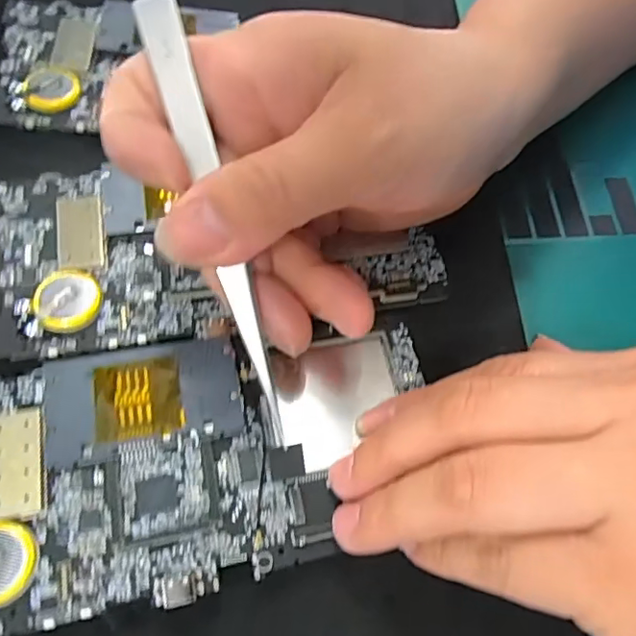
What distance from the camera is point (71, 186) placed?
8.25 inches

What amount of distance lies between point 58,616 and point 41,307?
0.09m

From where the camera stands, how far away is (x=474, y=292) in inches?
8.13

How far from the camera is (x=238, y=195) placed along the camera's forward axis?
0.14m

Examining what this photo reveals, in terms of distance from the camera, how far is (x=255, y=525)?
0.16 meters

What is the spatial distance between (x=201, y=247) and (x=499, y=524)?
0.319ft

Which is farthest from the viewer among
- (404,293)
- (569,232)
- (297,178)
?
(569,232)

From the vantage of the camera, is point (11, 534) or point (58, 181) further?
point (58, 181)

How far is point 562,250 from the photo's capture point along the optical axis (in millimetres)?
228

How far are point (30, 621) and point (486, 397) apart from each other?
5.14 inches

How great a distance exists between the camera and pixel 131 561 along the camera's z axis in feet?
0.51

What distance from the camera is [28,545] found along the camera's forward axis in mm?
155

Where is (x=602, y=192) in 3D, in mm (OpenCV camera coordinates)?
(126, -55, 240)

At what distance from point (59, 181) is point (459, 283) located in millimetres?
153

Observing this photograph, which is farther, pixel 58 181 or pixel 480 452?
pixel 58 181

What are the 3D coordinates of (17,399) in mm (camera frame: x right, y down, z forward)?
(-92, 25, 174)

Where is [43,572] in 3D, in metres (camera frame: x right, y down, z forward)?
(-0.074, 0.068, 0.153)

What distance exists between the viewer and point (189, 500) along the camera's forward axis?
0.17m

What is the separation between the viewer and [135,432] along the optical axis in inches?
6.68

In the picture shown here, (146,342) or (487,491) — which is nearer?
(487,491)

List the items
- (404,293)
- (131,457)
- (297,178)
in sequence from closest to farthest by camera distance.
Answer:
(297,178), (131,457), (404,293)

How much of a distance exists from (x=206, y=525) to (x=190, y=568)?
0.01 meters

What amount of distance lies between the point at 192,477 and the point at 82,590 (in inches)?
1.56
